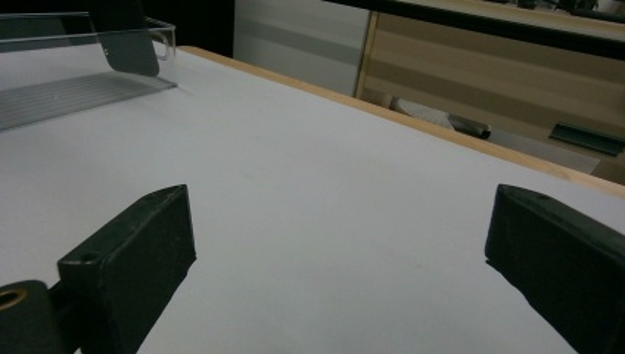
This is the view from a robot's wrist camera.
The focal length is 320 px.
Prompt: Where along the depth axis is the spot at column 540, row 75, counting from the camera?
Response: 113.9 cm

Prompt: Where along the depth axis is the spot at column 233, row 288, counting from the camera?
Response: 18.1 cm

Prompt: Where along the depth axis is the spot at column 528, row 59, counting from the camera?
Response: 113.7 cm

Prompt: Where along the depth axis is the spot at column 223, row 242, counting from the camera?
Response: 20.8 cm

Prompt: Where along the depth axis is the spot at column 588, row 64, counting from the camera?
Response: 105.6 cm

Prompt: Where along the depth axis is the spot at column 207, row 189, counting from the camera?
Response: 25.1 cm

